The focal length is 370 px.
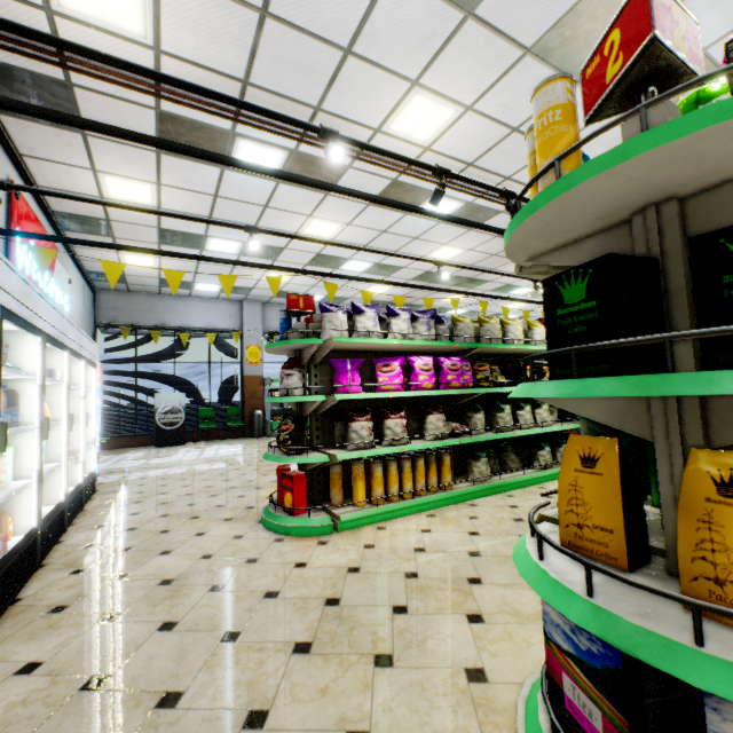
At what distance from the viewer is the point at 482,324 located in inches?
198

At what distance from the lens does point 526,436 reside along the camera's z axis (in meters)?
5.65

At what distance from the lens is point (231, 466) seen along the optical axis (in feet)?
24.4

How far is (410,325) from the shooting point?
14.3 ft

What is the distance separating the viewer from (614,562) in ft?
3.81

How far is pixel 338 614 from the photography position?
7.32 ft

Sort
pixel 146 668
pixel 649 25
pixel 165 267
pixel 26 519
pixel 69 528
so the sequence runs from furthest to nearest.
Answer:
1. pixel 165 267
2. pixel 69 528
3. pixel 26 519
4. pixel 146 668
5. pixel 649 25

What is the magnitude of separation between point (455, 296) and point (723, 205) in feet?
44.5

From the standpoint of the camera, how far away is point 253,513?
4.29m

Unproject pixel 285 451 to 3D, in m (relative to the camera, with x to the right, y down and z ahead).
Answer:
(-0.83, 0.88, 3.77)

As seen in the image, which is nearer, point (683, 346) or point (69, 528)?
point (683, 346)

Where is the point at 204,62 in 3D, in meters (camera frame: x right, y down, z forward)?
(-1.76, -3.31, 3.99)

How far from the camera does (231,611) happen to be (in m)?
2.32

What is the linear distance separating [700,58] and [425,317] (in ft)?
11.1

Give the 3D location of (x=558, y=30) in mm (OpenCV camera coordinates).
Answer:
(1989, -3486, 3801)

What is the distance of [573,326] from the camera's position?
115cm

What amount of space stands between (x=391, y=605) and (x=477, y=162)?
624 cm

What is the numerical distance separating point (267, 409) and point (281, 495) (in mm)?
9745

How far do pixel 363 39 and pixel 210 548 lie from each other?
5260 millimetres

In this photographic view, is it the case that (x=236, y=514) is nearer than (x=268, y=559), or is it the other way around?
(x=268, y=559)

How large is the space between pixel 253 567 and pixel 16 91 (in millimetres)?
5883

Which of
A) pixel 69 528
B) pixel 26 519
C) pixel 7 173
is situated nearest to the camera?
pixel 26 519

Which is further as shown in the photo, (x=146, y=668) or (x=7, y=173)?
(x=7, y=173)
